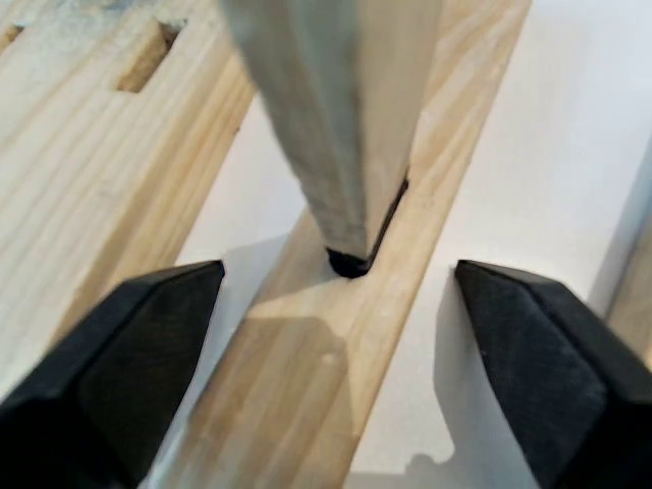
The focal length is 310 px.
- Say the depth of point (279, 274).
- 10 cm
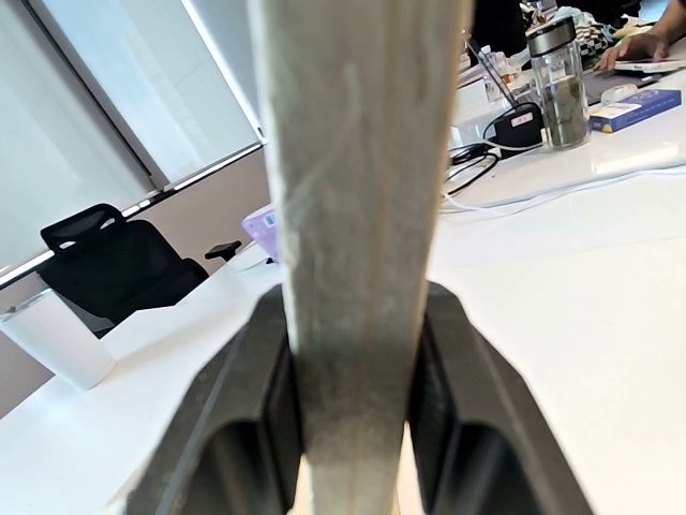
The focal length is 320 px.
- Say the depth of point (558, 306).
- 28 cm
